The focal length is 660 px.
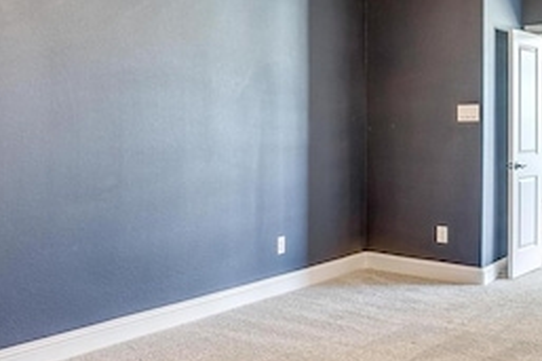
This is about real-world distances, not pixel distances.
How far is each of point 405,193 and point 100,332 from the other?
9.61ft

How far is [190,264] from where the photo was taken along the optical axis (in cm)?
421

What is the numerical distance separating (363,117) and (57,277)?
317 cm

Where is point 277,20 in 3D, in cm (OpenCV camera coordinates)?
(5, -118, 477)

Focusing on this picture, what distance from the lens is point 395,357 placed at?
3612mm

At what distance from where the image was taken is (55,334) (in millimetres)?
3471

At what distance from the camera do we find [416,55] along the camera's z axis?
18.0ft

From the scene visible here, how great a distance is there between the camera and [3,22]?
3.12 meters

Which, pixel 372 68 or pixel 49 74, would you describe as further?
pixel 372 68

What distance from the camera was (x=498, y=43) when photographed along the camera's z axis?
5.49 metres

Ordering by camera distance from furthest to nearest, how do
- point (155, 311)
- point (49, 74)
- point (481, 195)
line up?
point (481, 195) > point (155, 311) > point (49, 74)

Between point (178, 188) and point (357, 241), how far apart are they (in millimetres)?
2202

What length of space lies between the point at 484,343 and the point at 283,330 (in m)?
1.14

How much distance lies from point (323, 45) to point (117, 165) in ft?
7.41

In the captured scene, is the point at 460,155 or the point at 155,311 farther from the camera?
the point at 460,155

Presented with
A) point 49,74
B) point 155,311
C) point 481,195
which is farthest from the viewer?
point 481,195

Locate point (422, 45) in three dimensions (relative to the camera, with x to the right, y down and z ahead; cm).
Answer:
(125, -112, 544)

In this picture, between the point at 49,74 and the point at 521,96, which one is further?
the point at 521,96

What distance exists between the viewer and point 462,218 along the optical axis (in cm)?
536

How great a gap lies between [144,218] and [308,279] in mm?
1763

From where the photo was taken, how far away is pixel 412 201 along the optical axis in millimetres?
5600

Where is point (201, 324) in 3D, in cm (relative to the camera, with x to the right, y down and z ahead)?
(-43, 87, 416)

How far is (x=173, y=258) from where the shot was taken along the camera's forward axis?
4.08 metres
